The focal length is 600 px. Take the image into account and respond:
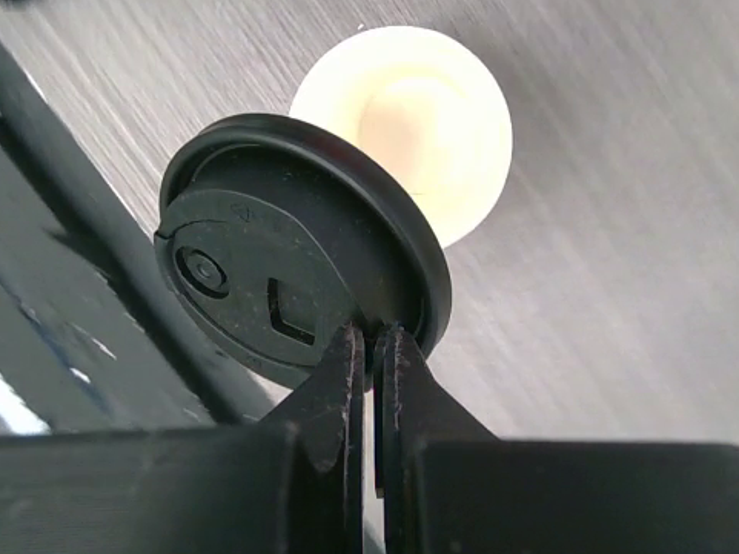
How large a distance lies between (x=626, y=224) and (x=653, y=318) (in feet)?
0.182

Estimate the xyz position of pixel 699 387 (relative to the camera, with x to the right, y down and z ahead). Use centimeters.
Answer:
(18.6, 6.2, 33.1)

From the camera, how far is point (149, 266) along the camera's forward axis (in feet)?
1.233

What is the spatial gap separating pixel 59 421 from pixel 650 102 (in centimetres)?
40.8

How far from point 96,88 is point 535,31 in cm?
24.3

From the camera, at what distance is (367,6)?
0.307 m

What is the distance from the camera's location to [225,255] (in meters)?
0.156

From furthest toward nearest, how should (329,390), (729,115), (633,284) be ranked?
(633,284) → (729,115) → (329,390)

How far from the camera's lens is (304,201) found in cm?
13.7

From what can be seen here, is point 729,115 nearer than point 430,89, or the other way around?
point 430,89

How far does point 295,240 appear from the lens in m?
0.138

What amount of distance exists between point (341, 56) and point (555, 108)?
0.132 meters

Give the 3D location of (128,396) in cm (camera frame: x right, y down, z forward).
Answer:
(-15.6, 7.7, 39.4)

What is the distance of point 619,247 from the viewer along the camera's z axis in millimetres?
318

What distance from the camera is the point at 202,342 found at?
1.264 ft

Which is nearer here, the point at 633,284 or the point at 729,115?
the point at 729,115

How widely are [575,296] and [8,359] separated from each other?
35.9 centimetres

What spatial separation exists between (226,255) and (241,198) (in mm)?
22

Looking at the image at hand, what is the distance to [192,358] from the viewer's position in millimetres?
389

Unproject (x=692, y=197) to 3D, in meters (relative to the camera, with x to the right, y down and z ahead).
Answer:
(0.168, -0.042, 0.305)

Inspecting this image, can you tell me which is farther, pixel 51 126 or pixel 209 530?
pixel 51 126

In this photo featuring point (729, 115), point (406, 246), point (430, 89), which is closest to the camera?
point (406, 246)

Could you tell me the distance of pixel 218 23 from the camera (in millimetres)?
322
